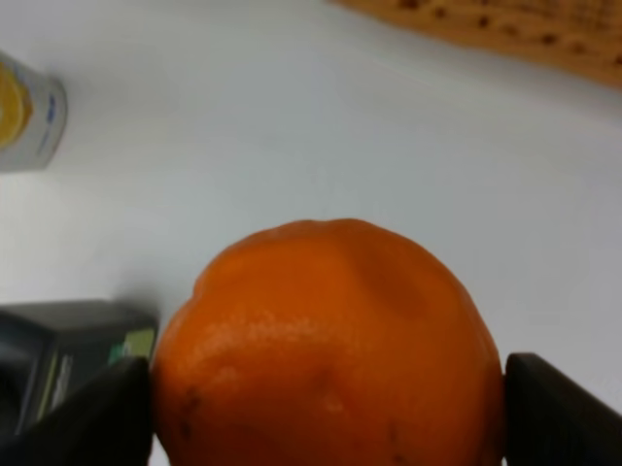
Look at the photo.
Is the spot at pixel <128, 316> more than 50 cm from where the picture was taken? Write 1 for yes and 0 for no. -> 0
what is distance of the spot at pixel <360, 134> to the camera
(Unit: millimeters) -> It's roughly 297 mm from the lens.
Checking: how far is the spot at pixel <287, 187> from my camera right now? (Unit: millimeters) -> Roughly 302 mm from the viewpoint.
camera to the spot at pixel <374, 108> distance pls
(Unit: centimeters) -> I'd say 29.7 cm.
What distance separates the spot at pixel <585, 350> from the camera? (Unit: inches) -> I'd say 11.1 in.
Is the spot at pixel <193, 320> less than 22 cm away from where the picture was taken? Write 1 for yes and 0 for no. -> 1
